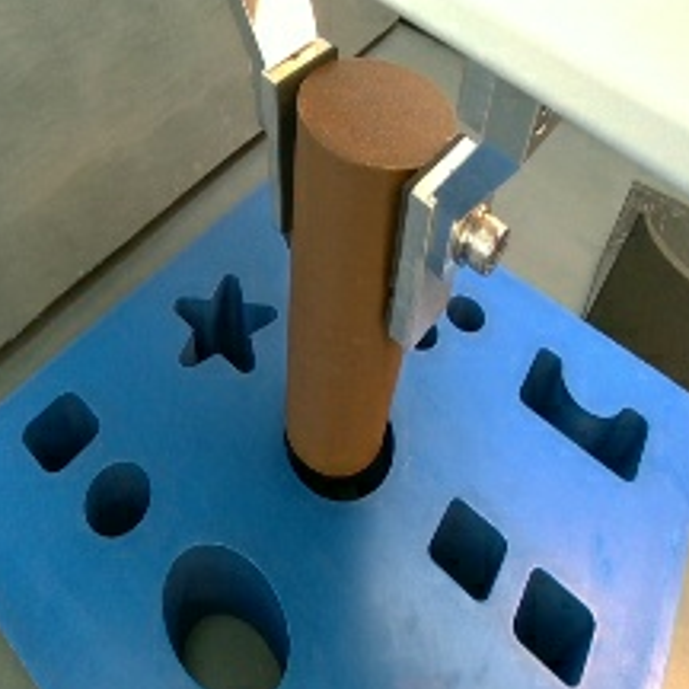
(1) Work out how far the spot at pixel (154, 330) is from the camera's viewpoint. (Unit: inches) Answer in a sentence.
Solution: Looking through the camera, the spot at pixel (154, 330) is about 8 in away.
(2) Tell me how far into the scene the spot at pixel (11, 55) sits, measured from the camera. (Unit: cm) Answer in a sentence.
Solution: The camera is separated from the spot at pixel (11, 55) by 26 cm.
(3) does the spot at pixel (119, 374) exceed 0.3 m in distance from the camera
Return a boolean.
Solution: False
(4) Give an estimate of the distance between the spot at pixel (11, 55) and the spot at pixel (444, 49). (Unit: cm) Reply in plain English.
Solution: Straight-line distance, the spot at pixel (11, 55) to the spot at pixel (444, 49): 38 cm.
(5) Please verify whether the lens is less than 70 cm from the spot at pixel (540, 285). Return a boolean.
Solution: True
